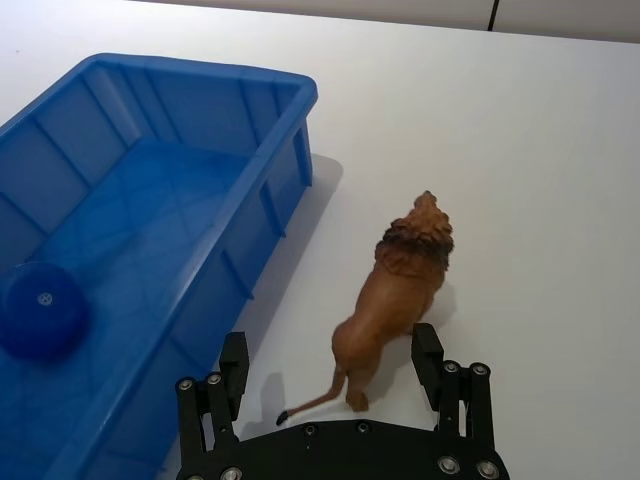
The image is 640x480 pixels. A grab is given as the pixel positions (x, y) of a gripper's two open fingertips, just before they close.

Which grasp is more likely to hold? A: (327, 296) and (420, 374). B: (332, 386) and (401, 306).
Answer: A

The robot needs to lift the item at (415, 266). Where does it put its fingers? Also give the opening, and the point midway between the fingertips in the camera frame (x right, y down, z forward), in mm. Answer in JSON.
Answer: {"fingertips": [[331, 305], [422, 362]], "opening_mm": 51, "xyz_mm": [28, 45, 190]}

